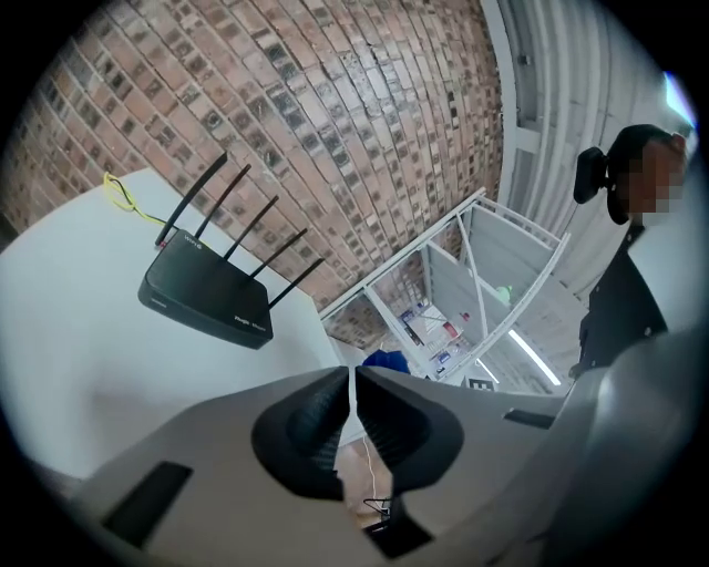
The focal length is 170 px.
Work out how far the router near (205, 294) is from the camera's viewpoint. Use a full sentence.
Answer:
In this image, the depth of the router near (205, 294) is roughly 225 millimetres.
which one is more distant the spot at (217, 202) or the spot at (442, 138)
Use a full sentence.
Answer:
Seen from the camera, of the spot at (217, 202) and the spot at (442, 138) the further one is the spot at (442, 138).
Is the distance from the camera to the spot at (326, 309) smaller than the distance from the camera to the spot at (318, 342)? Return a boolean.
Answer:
False
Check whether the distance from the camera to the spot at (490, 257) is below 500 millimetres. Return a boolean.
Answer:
False
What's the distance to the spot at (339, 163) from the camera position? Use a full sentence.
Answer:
From the viewpoint of this photo, the spot at (339, 163) is 499 millimetres away.
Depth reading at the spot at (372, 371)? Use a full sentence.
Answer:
The estimated depth of the spot at (372, 371) from the camera is 94 millimetres.
